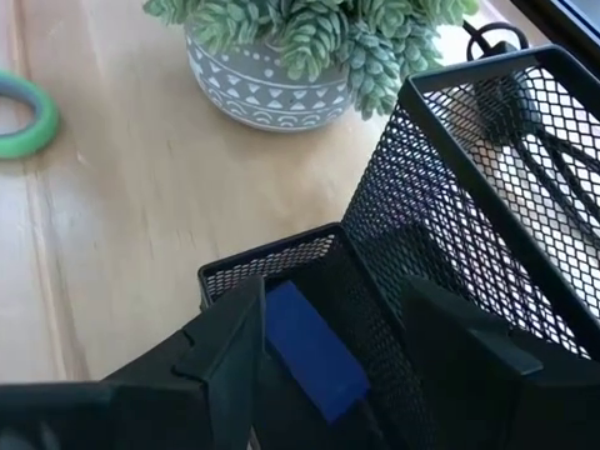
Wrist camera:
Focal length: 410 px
the surface at (458, 188) observed depth: 9.5 centimetres
nearer of the surface at (414, 279) and the surface at (576, 328): the surface at (576, 328)
viewer distance to the surface at (573, 255): 20.2 centimetres
camera-to-surface at (381, 363) distance: 14.1 centimetres
the surface at (74, 340) distance from lens: 14.4 centimetres
range to the surface at (6, 298): 14.7 centimetres
3D dist the surface at (381, 363) to the surface at (414, 279): 5.1 centimetres
